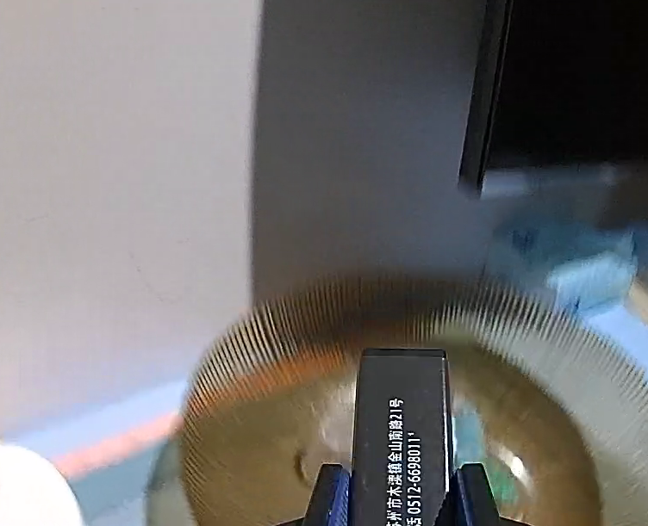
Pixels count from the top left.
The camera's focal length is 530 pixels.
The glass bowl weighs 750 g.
I need the actual distance from the spot at x=330, y=394 to the point at pixel x=569, y=269, not the on-screen one. [meters] Digits only. 0.258
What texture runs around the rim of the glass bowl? Fine ribbed ridges
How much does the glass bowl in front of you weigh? The glass bowl weighs 750 g.
Is the spot at x=153, y=249 nearer to the camera than the spot at x=423, y=489, or the other way round? spot at x=423, y=489
The spot at x=77, y=355 vs the point at pixel x=569, y=269: is the first one nearer the camera? (yes/no) yes
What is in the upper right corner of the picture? It is a black, flat panel that looks like a monitor.
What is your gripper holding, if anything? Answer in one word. Box
Which is at less depth: the spot at x=364, y=485 or the spot at x=258, y=213? spot at x=364, y=485
